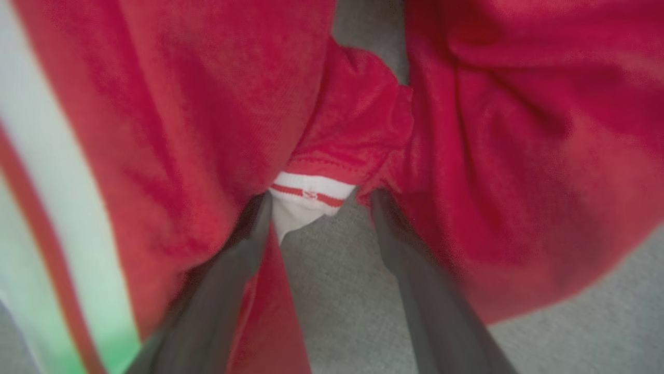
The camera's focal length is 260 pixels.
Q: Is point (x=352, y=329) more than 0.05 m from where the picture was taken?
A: Yes
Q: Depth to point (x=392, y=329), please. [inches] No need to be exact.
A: 4 in
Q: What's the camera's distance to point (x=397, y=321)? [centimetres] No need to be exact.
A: 10 cm
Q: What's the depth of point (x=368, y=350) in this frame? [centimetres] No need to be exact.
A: 10 cm
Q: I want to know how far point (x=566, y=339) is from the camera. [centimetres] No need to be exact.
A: 10 cm
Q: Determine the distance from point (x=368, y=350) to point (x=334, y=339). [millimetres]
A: 15 mm
